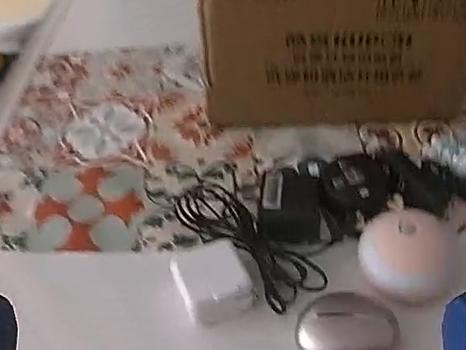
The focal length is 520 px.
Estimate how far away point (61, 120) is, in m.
0.494
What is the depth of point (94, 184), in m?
0.424
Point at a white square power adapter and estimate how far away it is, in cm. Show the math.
Pixel: (214, 284)
Edge pixels: (199, 248), (228, 318)
Apparent size = sqrt((228 - 199)^2 + (318 - 248)^2) = 76 px
True size: about 4.9 cm
Distance from the camera = focal length * true size / apparent size = 520 * 4.9 / 76 = 33.5 cm
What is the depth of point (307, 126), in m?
0.460
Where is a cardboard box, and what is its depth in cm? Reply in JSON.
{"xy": [350, 14], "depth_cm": 37.7}
